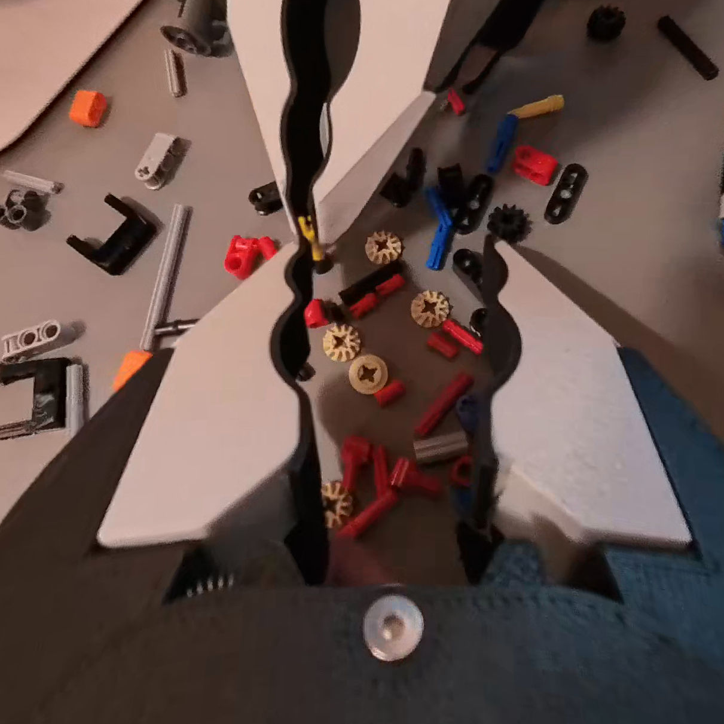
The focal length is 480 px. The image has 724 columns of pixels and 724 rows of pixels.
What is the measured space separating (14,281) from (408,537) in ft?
0.56

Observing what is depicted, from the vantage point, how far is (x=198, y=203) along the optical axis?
184 mm

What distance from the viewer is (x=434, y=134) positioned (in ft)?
0.57

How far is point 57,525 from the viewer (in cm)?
6.9

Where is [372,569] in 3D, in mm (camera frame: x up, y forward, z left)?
(-59, 153, -4)

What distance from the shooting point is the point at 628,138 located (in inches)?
6.28

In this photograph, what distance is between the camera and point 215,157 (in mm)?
186

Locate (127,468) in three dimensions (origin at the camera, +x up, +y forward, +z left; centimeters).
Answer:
(-1.4, 7.5, 3.3)

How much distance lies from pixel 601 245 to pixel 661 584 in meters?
0.13

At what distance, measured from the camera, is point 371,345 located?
164 mm

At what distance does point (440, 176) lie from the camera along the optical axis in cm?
16.2

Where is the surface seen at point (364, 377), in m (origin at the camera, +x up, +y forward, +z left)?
(-0.003, 0.161, -0.002)

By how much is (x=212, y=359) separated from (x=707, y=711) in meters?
0.08

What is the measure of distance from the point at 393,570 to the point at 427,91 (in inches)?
5.18

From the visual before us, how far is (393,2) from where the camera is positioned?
0.305 feet

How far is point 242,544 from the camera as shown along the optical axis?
0.07m
